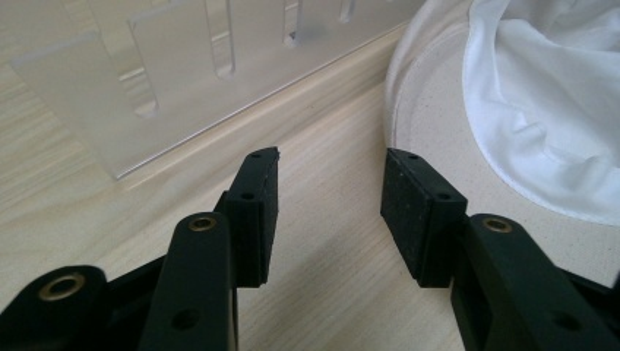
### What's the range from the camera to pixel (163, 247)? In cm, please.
Approx. 13.5 cm

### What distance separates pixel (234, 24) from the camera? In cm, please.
Approx. 13.2 cm

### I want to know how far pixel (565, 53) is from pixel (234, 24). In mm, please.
Approx. 181 mm

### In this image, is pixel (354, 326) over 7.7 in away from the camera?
No

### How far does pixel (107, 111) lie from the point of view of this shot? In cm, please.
Approx. 12.1 cm

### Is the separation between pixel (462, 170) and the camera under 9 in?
Yes

